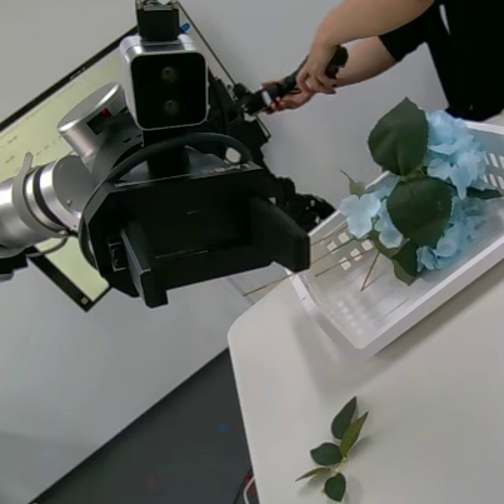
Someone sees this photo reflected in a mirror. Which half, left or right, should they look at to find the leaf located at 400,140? left
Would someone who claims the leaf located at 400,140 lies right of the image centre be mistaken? no
